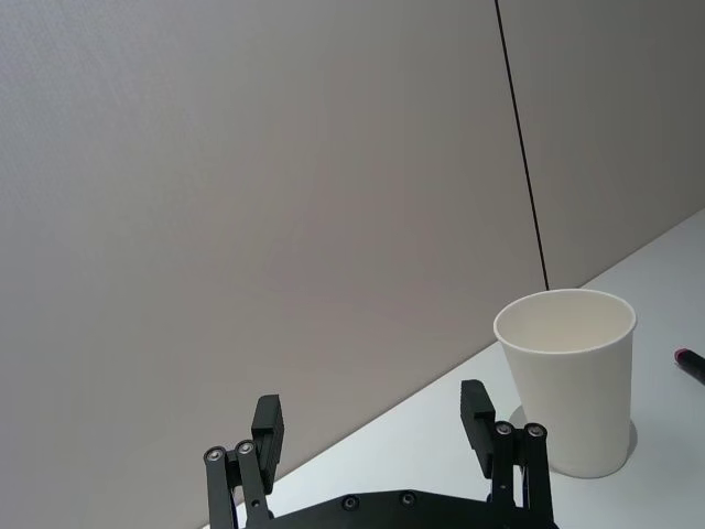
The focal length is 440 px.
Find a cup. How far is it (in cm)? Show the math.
Position in the image: (564, 338)
Edge pixels: (556, 470), (566, 289)
Span in pixels = √((566 - 556)² + (470 - 289)²) = 181 px
Physical span ≈ 13.3 cm
Distance from the camera = focal length × physical span / span in pixels = 440 × 13.3 / 181 = 32.3 cm
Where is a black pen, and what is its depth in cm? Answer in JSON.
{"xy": [689, 360], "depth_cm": 36.8}
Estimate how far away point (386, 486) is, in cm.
35.3
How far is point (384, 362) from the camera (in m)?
0.44
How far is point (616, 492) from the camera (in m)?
0.29
